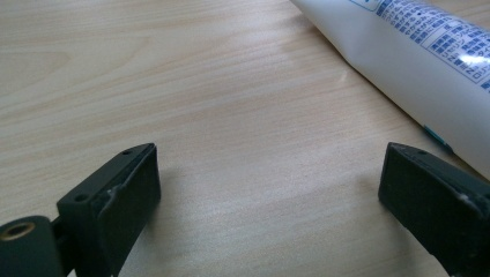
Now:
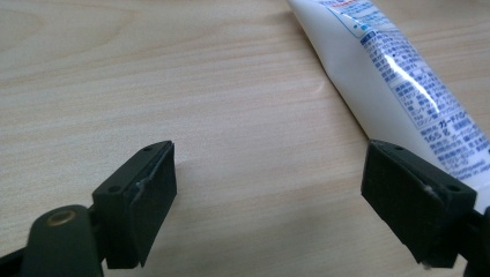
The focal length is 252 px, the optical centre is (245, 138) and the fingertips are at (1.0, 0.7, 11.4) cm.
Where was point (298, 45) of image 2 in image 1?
[312, 42]
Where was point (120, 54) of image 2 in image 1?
[135, 72]
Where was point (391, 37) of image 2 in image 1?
[411, 0]
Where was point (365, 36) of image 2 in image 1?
[381, 6]
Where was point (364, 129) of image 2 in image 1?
[407, 112]
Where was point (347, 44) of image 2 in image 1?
[361, 20]
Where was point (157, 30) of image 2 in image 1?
[169, 48]
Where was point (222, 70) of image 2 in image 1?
[234, 74]
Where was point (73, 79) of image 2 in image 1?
[91, 98]
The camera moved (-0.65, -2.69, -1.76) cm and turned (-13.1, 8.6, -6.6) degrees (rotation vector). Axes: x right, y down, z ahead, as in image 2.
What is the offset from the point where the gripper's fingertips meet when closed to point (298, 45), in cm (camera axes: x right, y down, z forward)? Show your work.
Same point in image 1: (312, 42)
Lens distortion: small
Without the rotation = (312, 42) rotated by (13.1, -8.6, 6.6) degrees = (293, -19)
Parallax in y = -19 - 45 = -64 px
Pixels from centre = -19 - 138 = -157 px
Depth = (focal length · move down - pixels from centre · move ahead) / parallax = (252 · (-2.69) - (-157) · (-1.76)) / (-64) = (-677.88 - 276.32) / (-64) = -954.2 / (-64) = 14.9 cm
Right of the camera = (x - centre x) · depth / focal length = (298 - 245) · 14.9 / 252 = 3.1 cm
Down from the camera = (y - centre y) · depth / focal length = (45 - 138) · 14.9 / 252 = -5.5 cm
From the fingertips = (right, down, depth) - fingertips = (3.1, -5.5, 14.9) - (1.0, 0.7, 11.4) = (2.1, -6.2, 3.5) cm
If I closed now, would that point be between the fingertips? no
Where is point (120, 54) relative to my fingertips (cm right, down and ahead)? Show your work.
Same point in image 1: (135, 72)
Lens distortion: small
Without the rotation = (135, 72) rotated by (13.1, -8.6, 6.6) degrees = (85, -22)
Parallax in y = -22 - 54 = -76 px
Pixels from centre = -22 - 138 = -160 px
Depth = (focal length · move down - pixels from centre · move ahead) / parallax = (252 · (-2.69) - (-160) · (-1.76)) / (-76) = (-677.88 - 281.6) / (-76) = -959.48 / (-76) = 12.6 cm
Right of the camera = (x - centre x) · depth / focal length = (120 - 245) · 12.6 / 252 = -6.2 cm
Down from the camera = (y - centre y) · depth / focal length = (54 - 138) · 12.6 / 252 = -4.2 cm
From the fingertips = (right, down, depth) - fingertips = (-6.2, -4.2, 12.6) - (1.0, 0.7, 11.4) = (-7.2, -4.9, 1.2) cm
If I closed now, would that point be between the fingertips? no
